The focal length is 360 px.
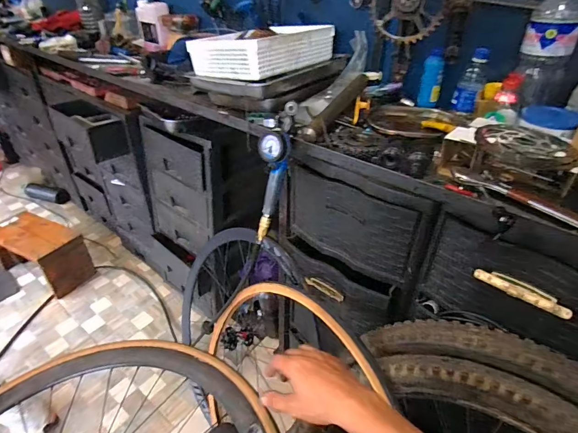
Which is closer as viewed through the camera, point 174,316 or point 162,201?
point 162,201

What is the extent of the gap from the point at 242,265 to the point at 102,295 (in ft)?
2.547

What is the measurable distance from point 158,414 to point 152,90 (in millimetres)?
1005

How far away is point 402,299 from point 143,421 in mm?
868

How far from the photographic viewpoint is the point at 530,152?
59.5 centimetres

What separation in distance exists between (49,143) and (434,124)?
6.274ft

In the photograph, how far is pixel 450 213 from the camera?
2.133ft

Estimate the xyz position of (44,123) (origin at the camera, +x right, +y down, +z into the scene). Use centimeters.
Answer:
(-119.7, -45.6, 175.9)

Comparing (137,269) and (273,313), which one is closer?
(273,313)

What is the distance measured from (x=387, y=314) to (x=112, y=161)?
3.915 feet

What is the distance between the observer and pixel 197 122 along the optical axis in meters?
1.031

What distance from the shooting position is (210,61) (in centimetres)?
87.0

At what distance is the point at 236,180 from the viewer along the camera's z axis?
3.779 ft

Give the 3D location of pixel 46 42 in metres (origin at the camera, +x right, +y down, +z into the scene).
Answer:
(-0.915, -0.655, 1.352)

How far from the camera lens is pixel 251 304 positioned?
1448 mm

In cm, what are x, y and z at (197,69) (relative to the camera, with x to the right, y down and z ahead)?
(-23.0, -37.2, 90.4)

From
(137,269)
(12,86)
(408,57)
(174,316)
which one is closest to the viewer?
(408,57)

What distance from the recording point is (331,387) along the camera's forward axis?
0.435 m

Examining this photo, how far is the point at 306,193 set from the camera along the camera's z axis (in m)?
0.837

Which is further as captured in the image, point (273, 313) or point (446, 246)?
point (273, 313)

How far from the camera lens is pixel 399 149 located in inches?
26.43

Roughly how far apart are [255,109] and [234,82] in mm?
109

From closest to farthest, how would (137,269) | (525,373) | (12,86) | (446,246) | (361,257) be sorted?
(525,373) < (446,246) < (361,257) < (137,269) < (12,86)
